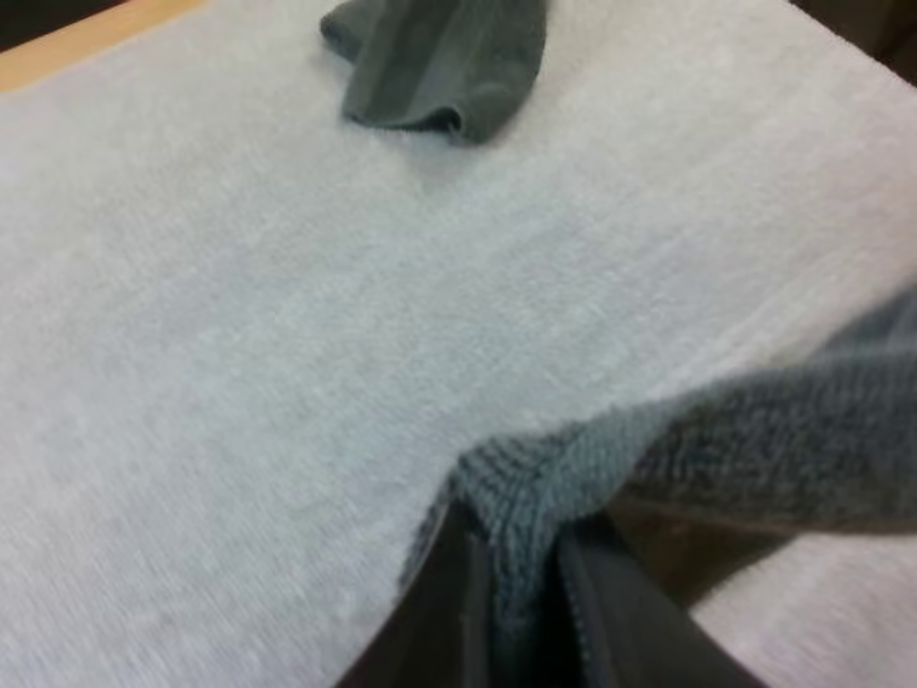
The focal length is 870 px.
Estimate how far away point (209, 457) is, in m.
0.418
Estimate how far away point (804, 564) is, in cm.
40.4
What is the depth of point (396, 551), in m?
0.399
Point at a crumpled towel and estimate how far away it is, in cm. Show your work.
Pixel: (436, 66)
Endpoints: (351, 72), (538, 72)
Apparent size = 538 - 351 = 187 px
Actual size ≈ 11.8 cm
Distance from the camera = focal length * actual size / apparent size = 870 * 11.8 / 187 = 54.9 cm
